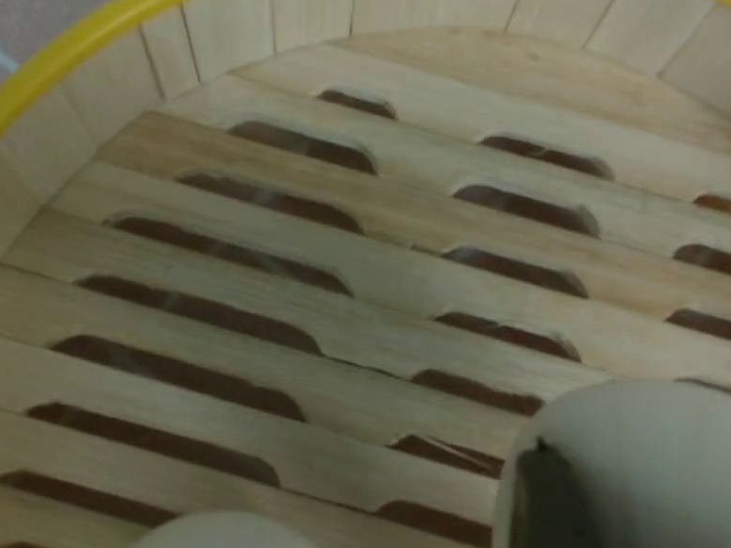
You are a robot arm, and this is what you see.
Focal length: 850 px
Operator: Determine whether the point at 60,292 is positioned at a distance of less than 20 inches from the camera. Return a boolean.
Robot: True
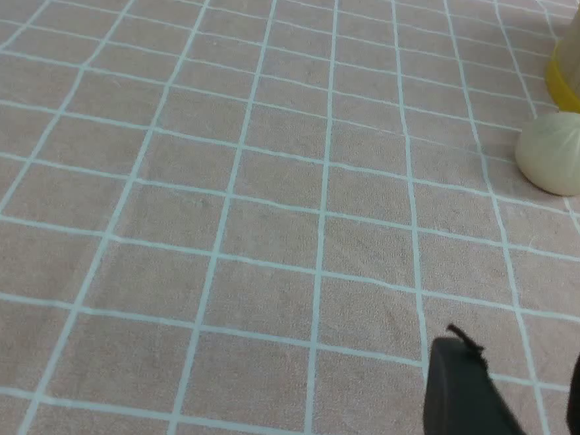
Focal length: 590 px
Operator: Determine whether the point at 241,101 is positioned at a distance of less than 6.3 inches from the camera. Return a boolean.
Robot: False
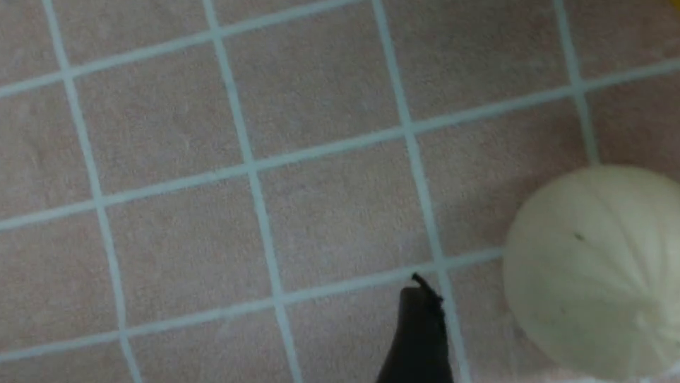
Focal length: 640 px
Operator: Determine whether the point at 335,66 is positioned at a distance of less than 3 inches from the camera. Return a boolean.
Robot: False
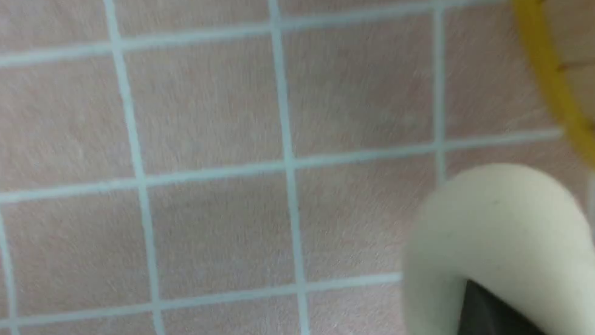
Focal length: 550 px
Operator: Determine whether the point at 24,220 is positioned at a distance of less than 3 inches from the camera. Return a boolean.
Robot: False
